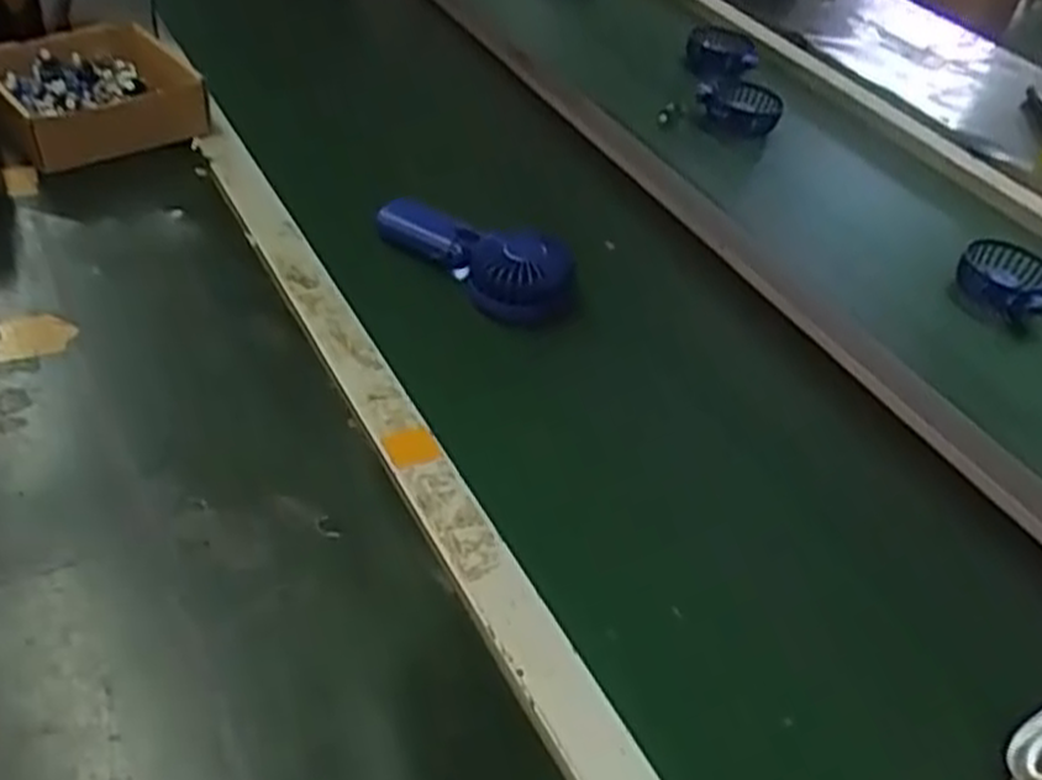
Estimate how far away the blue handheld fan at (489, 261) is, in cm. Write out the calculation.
Edges: (376, 226), (576, 278)
Physical span ≈ 17.4 cm
Apparent span = √((576 - 376)² + (278 - 226)²) = 207 px
Focal length ≈ 950 px
Depth = focal length × physical span / apparent span = 950 × 17.4 / 207 = 79.9 cm
